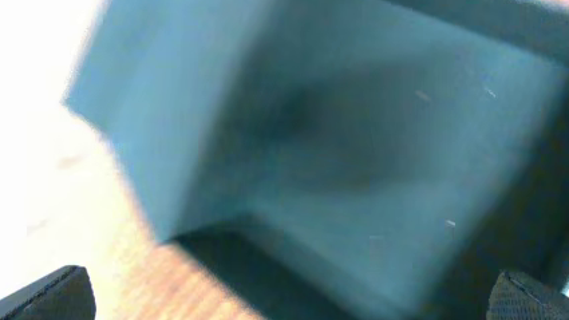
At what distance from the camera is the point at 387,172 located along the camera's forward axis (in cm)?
28.1

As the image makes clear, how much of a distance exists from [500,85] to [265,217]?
0.581 feet

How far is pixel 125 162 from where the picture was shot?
32.7 cm

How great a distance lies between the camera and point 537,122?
24.4cm

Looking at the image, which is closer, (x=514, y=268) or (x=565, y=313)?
(x=565, y=313)

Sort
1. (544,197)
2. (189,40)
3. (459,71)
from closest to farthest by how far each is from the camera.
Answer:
(544,197) → (459,71) → (189,40)

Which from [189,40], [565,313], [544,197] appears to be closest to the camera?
[565,313]

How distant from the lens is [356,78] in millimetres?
294

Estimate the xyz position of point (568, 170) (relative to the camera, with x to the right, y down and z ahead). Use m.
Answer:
(0.156, 0.006, 0.236)

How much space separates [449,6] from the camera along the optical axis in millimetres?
242

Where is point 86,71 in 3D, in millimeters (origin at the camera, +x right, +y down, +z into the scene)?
(-192, -86, 418)

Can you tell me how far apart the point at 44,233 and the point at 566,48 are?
45.0cm

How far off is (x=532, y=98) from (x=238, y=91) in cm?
16.8

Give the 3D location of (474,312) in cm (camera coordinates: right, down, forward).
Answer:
(10.9, 8.8, 25.2)

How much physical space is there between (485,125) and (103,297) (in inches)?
13.18

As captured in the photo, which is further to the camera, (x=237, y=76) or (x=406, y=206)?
(x=406, y=206)

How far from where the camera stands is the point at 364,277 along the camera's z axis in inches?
11.14

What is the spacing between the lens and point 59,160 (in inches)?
16.73

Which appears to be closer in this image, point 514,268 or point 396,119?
point 514,268

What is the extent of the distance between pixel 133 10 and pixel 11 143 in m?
0.21

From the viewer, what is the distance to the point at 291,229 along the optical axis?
1.009ft

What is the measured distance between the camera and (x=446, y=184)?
264mm

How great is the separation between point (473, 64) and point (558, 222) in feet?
0.33
